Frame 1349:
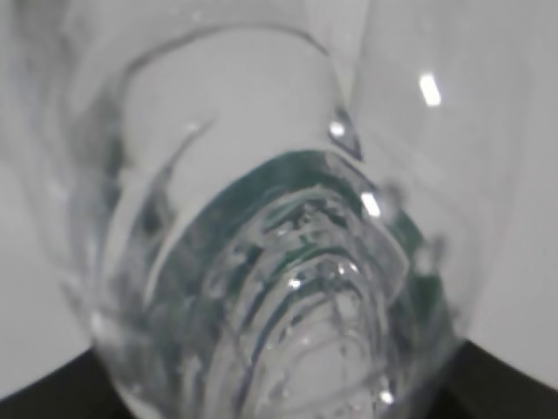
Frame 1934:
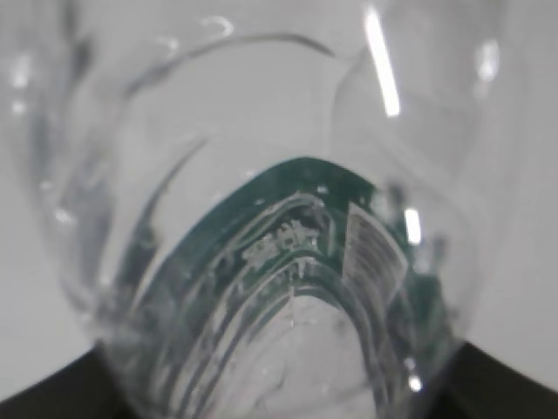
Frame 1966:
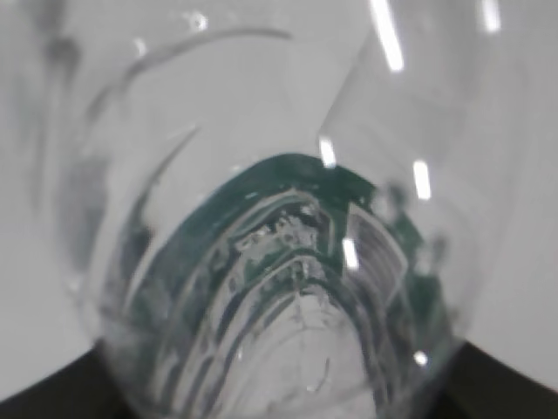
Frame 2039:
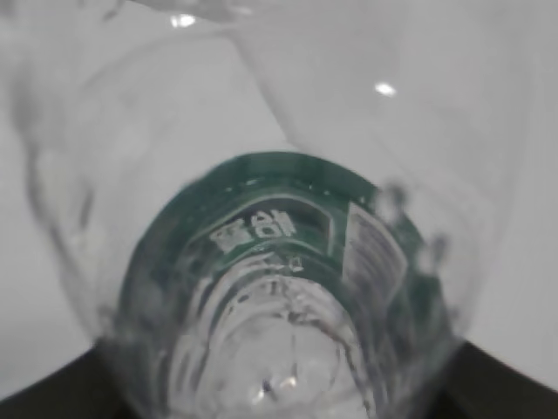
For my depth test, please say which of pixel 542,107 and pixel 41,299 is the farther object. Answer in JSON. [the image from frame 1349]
{"value": "pixel 542,107"}
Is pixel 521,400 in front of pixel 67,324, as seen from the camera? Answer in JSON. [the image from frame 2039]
{"value": true}
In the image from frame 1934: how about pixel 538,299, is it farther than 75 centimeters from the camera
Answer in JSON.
{"value": false}
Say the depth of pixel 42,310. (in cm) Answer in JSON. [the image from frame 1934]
{"value_cm": 36.3}
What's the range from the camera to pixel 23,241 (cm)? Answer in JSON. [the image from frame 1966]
{"value_cm": 31.1}
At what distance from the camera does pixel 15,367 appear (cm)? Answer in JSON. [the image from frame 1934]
{"value_cm": 36.6}
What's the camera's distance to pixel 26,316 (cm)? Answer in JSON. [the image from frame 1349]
{"value_cm": 27.2}
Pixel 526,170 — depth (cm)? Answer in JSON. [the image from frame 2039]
{"value_cm": 41.5}
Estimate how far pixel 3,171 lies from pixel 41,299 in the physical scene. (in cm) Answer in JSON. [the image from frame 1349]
{"value_cm": 8.5}
